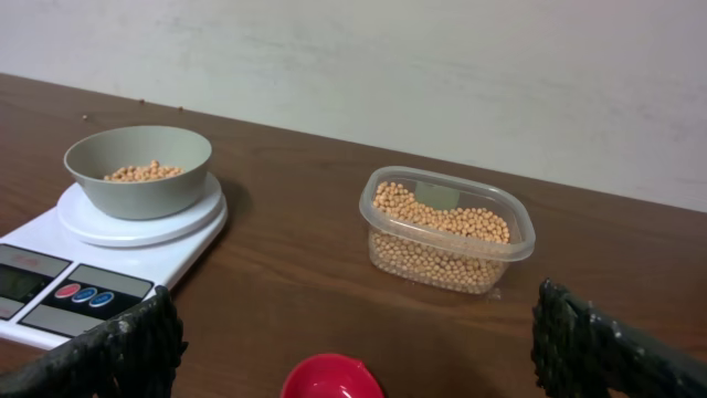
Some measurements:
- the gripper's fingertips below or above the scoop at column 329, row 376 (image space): Above
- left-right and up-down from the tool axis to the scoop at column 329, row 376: Left 1.4 cm and down 12.9 cm
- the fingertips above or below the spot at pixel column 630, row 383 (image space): Above
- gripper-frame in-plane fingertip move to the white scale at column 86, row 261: Left 21.4 cm and down 9.5 cm
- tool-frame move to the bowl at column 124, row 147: Left 23.0 cm, down 3.2 cm and forward 27.3 cm
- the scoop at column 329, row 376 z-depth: 22.9 cm
